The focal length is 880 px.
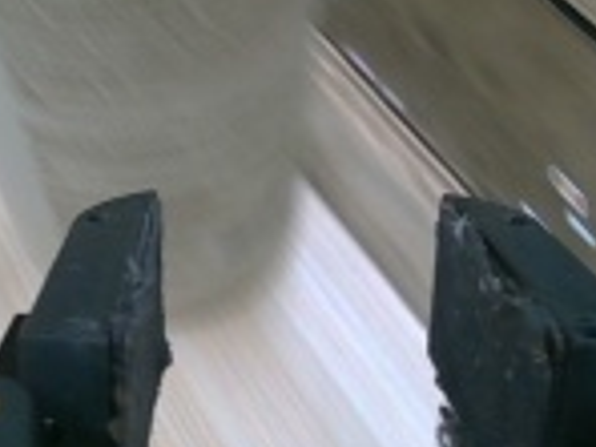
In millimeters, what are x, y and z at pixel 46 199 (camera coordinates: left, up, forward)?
(56, 5, 189)

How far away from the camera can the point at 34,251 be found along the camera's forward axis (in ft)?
0.711

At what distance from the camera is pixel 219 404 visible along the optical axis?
0.691 feet

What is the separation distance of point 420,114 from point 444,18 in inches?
1.68

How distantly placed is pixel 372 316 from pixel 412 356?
0.047 feet

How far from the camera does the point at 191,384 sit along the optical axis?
0.213 metres

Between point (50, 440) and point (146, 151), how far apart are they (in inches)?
4.23

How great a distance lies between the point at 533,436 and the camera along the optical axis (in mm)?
81

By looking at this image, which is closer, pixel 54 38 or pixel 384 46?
pixel 54 38

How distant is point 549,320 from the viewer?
3.18 inches

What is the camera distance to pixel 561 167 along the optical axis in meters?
0.256

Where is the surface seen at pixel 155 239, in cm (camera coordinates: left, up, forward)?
(1.7, -0.2, 10.2)

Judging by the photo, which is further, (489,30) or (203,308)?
(489,30)

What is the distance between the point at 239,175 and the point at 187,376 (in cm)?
5.4

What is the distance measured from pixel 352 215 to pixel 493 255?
0.489ft

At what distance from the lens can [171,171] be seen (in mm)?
182

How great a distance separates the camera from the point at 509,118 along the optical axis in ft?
0.868

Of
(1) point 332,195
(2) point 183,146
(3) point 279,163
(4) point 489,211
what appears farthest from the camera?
(1) point 332,195

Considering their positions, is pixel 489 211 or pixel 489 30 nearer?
pixel 489 211

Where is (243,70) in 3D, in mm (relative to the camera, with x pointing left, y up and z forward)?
(11, 30, 172)

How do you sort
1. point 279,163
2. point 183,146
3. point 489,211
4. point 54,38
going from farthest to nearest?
point 279,163 > point 183,146 > point 54,38 > point 489,211

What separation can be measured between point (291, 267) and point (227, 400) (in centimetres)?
4.0

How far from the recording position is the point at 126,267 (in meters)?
0.086
